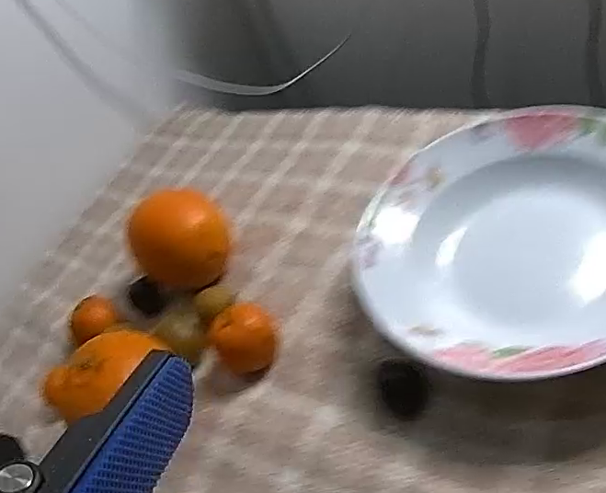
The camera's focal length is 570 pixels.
At which pixel can you see a lone dark fruit, and how far away, in centimeters? Answer: (402, 386), 25.1cm
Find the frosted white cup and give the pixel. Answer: I can't tell, because I don't see any frosted white cup.
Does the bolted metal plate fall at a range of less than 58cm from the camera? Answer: This photo doesn't show any bolted metal plate.
Is the white floral plate near (536, 252) less than 60cm from the camera? Answer: Yes.
